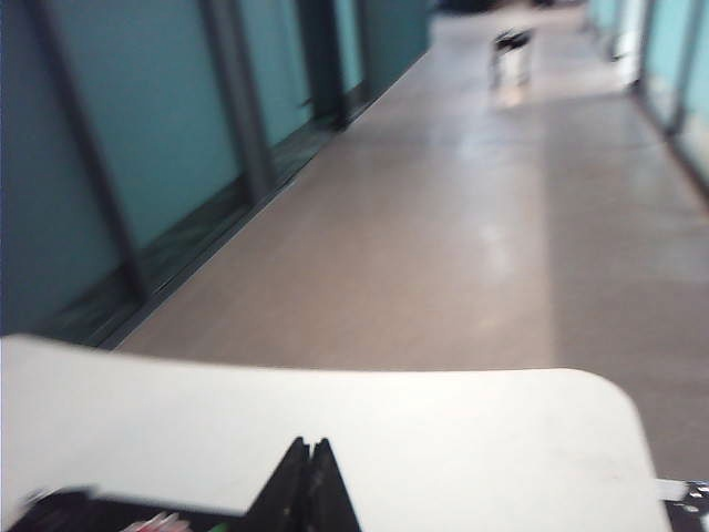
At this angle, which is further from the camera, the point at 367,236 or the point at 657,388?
the point at 367,236

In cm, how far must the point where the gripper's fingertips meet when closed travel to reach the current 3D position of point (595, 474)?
33.8

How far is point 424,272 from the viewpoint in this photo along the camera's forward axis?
6.870ft

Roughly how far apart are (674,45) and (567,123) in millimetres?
754

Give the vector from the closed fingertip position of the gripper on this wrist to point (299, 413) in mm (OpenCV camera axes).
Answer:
(-46, 96, 354)

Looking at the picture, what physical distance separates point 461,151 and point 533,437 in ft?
10.339

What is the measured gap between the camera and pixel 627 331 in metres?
1.619

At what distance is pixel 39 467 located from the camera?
43.3 cm

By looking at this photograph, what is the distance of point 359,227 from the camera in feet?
8.356

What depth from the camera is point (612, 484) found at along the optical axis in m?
0.353

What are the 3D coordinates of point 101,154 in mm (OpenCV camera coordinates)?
(-920, -389, 1795)

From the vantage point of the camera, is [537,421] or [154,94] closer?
[537,421]

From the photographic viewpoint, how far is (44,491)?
0.405 m

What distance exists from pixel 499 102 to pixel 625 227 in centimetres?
241.8

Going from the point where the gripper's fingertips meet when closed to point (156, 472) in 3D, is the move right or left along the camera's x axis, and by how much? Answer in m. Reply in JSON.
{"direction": "left", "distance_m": 0.157}

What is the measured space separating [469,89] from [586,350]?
387.2cm

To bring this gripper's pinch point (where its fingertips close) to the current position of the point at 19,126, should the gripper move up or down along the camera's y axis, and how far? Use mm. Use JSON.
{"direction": "up", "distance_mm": 448}

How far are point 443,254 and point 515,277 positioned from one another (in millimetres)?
348

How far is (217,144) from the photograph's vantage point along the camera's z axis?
8.198 ft

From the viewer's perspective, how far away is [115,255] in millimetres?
1897

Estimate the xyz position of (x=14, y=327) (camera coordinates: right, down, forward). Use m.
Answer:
(-1.053, 0.192, 1.538)

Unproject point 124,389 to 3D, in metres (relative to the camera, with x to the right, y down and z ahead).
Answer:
(-0.237, 0.126, 0.508)

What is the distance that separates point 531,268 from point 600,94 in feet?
9.210

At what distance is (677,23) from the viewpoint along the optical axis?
3.004 meters

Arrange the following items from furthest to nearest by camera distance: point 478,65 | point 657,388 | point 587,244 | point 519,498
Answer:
point 478,65 → point 587,244 → point 657,388 → point 519,498

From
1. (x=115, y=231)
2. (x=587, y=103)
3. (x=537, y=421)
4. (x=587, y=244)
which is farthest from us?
(x=587, y=103)

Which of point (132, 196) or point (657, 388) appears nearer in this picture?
point (657, 388)
